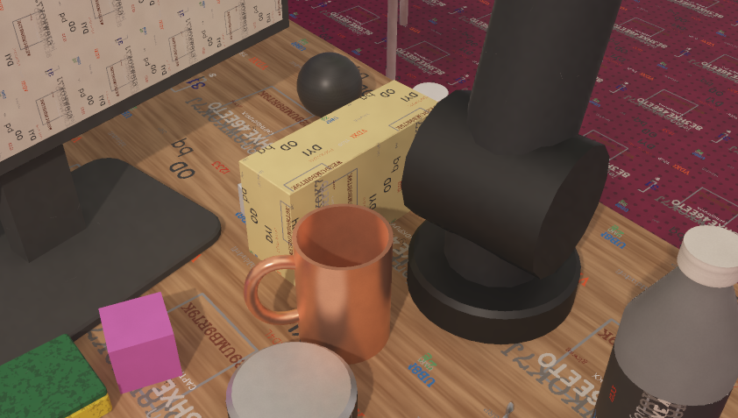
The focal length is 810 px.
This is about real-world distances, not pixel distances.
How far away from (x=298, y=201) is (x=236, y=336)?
4.38 inches

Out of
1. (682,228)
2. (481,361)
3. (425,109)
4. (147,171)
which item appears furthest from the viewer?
(682,228)

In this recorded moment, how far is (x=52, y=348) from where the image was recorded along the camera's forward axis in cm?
55.9

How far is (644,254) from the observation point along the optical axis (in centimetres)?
67.4

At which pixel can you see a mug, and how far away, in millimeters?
(332,294), 536 millimeters

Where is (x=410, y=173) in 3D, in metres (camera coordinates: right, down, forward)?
(0.029, -0.025, 0.567)

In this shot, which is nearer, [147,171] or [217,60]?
[217,60]

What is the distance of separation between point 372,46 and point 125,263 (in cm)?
202.2

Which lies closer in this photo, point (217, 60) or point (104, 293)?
point (104, 293)

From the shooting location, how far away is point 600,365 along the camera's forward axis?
1.908 feet

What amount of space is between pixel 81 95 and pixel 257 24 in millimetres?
185

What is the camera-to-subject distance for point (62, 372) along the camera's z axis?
54.3cm

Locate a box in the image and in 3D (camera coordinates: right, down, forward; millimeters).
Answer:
(332,167), at (-27, -31, 607)

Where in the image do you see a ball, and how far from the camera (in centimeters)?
(328, 83), 78.4 centimeters

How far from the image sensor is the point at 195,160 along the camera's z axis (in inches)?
30.40

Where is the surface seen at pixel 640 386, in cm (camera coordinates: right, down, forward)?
(14.0, 9.2, 41.7)

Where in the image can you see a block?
[140,342]

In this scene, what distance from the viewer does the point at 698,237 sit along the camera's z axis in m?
0.39

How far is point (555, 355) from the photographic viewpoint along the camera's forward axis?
1.932 feet

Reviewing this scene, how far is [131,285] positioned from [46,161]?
0.12 metres

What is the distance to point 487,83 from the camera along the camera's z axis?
0.53 metres
